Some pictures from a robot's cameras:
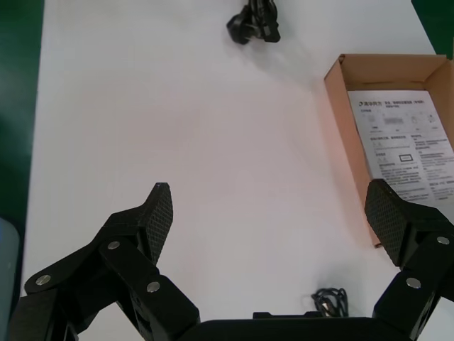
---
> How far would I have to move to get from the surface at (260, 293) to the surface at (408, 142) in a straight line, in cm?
31.7 centimeters
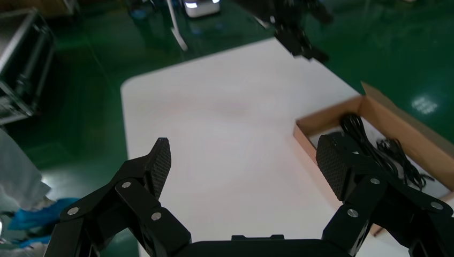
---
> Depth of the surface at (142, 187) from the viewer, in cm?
Around 9.6 centimeters.
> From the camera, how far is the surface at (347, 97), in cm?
I'd say 64.5 centimeters.
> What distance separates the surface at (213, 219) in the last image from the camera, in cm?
Around 43.8 centimeters.
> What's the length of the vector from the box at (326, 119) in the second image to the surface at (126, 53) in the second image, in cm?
That's roughly 242.7 centimeters.
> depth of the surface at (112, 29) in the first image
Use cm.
It's roughly 42.5 centimeters from the lens.
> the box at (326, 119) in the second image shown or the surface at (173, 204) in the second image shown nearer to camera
The surface at (173, 204) in the second image shown is closer to the camera.
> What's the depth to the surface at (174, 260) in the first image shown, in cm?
The camera is 33.3 centimeters from the surface at (174, 260) in the first image shown.
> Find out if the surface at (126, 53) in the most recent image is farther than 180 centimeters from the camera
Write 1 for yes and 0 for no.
1
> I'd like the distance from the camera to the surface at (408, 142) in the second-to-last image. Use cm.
The camera is 44.8 centimeters from the surface at (408, 142) in the second-to-last image.
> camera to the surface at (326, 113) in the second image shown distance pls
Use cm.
Estimated at 54.2 centimeters.
